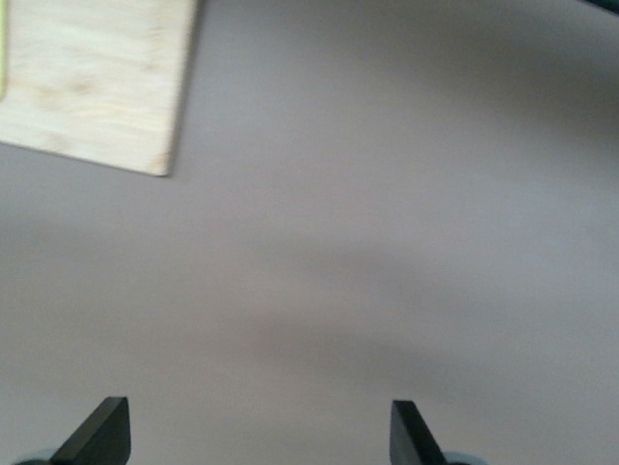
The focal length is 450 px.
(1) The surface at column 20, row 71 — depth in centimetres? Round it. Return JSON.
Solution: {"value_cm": 39}
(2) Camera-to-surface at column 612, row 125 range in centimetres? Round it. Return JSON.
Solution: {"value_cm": 45}
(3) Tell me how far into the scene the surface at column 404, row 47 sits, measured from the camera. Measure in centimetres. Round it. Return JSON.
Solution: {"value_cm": 42}
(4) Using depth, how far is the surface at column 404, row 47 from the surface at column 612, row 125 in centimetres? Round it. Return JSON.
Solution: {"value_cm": 22}
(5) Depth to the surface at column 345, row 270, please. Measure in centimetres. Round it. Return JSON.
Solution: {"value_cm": 45}
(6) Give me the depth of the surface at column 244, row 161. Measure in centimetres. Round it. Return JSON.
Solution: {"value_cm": 42}
